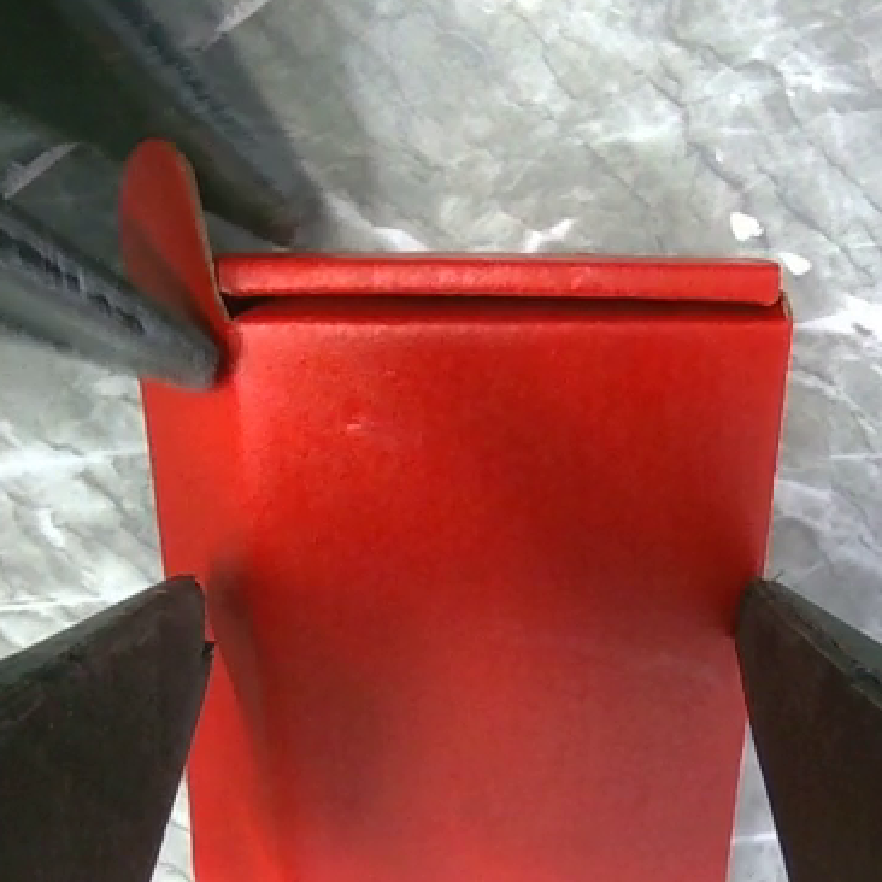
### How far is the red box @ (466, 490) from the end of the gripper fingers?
1.9 cm

